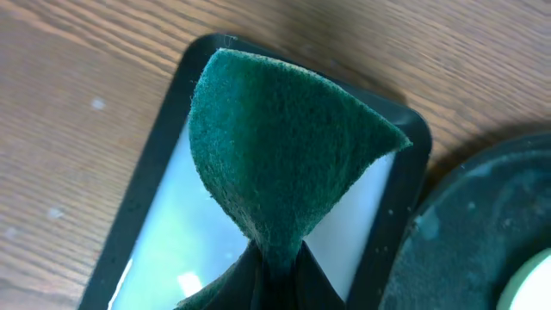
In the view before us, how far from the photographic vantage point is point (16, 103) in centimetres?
21.1

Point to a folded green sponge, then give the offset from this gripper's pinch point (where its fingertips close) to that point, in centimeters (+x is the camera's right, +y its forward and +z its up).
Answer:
(275, 146), offset (0.0, -1.8, 3.6)

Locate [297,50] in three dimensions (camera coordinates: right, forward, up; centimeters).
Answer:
(1.7, 23.5, 8.8)

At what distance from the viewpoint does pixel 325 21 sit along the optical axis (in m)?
0.239

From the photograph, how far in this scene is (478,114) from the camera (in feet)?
0.809

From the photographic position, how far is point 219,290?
0.201 feet

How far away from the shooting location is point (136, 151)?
21.8 centimetres

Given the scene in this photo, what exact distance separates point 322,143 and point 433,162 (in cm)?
20.2

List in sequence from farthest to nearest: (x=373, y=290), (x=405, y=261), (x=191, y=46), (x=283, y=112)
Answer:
(x=405, y=261) > (x=373, y=290) > (x=191, y=46) > (x=283, y=112)

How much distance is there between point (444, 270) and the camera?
0.232 metres

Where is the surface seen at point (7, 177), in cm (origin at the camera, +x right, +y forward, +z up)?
(-20.3, 20.8, -1.7)

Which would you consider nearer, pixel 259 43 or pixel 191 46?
pixel 191 46

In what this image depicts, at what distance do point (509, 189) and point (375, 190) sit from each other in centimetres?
12.1

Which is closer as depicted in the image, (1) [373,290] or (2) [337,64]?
(1) [373,290]

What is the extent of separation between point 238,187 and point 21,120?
229mm

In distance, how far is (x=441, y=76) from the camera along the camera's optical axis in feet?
0.806

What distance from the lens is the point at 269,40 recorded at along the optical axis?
23.4cm

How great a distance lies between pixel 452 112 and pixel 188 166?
0.229m
